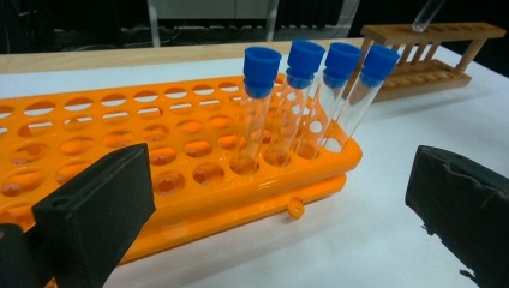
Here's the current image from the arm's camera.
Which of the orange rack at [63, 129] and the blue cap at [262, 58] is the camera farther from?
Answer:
orange rack
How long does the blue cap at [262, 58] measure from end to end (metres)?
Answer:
0.023
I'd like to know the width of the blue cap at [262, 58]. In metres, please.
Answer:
0.014
